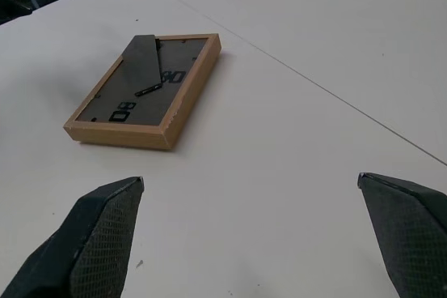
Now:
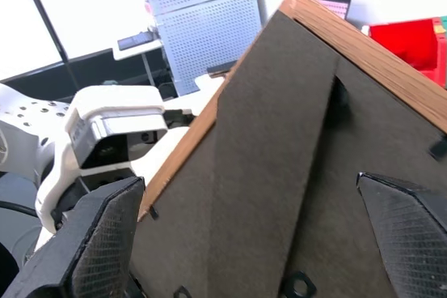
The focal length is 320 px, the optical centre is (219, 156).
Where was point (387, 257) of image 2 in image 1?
on the gripper
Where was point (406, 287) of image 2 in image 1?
on the gripper
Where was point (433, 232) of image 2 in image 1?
on the gripper
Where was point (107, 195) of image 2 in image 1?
on the gripper
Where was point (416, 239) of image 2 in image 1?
on the gripper
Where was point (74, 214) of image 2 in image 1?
on the gripper
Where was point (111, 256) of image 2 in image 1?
on the gripper
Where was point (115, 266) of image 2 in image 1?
on the gripper
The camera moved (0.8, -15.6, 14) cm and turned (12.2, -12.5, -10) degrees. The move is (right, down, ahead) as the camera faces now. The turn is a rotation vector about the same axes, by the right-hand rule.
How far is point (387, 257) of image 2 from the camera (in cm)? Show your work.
In image 1: it moves with the camera, so can't triangulate
Depth by eye: about 8.8 cm
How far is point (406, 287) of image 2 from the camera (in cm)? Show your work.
In image 1: it moves with the camera, so can't triangulate
Depth by eye: about 7.8 cm
